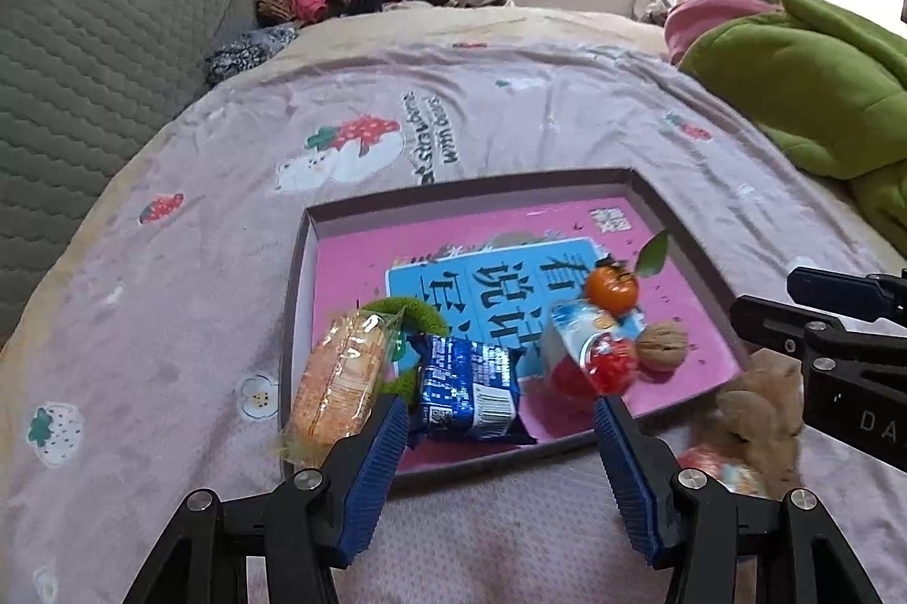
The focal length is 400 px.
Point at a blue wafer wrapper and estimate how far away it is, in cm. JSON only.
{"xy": [470, 393], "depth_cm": 19.3}
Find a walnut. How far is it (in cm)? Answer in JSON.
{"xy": [662, 347], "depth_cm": 22.8}
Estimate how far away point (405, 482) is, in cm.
18.3
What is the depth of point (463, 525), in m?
0.179
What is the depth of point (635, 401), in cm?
22.7
